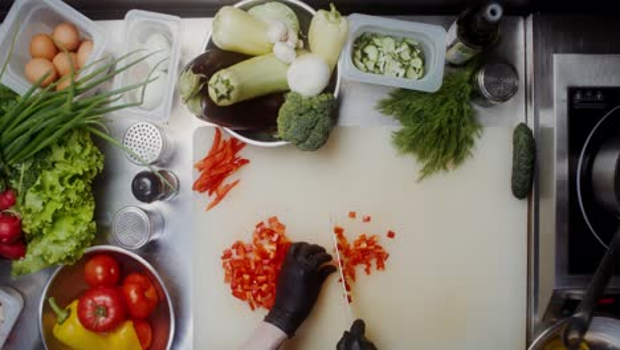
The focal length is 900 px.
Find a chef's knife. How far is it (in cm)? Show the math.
Location: (341, 272)
Edge pixels: (331, 218), (351, 324)
Size in pixels = √((351 - 331)² + (324 - 218)²) = 108 px
Physical size ≈ 19.9 cm
Depth = focal length × physical size / size in pixels = 900 × 19.9 / 108 = 165.8 cm
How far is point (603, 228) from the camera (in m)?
1.557
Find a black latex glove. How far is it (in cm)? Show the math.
Location: (298, 285)
Edge pixels: (281, 329), (315, 244)
Size in pixels = √((315 - 281)² + (329 - 244)²) = 92 px
Physical size ≈ 16.6 cm
Depth = focal length × physical size / size in pixels = 900 × 16.6 / 92 = 162.4 cm
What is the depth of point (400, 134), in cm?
164.9
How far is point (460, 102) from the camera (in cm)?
162.6
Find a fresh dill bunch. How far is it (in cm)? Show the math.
Location: (435, 122)
Edge pixels: (419, 179), (468, 65)
Size in pixels = √((468 - 419)² + (179 - 65)²) = 124 px
Physical size ≈ 22.5 cm
Depth = focal length × physical size / size in pixels = 900 × 22.5 / 124 = 163.3 cm
